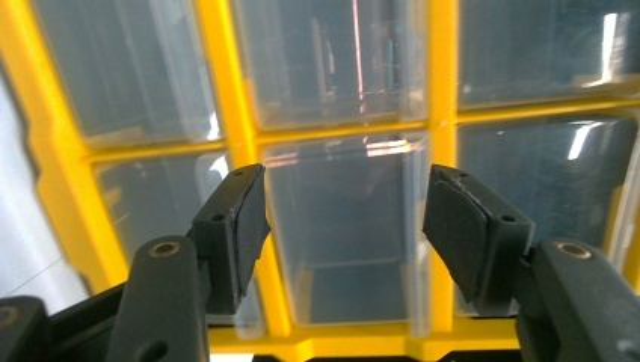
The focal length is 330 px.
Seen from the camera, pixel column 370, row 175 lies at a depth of 16.3 cm.
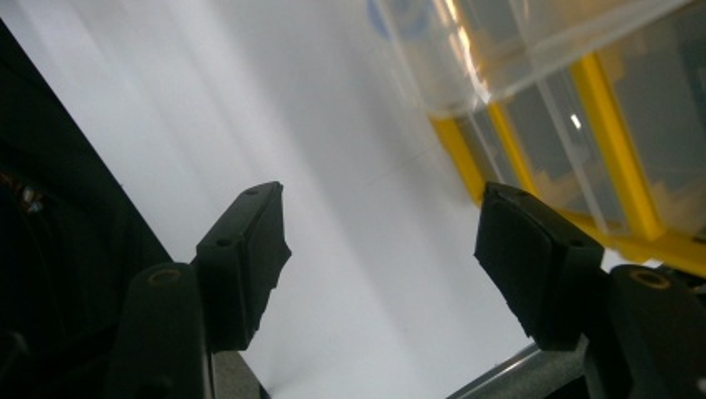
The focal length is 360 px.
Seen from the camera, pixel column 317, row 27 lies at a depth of 36.1 cm.
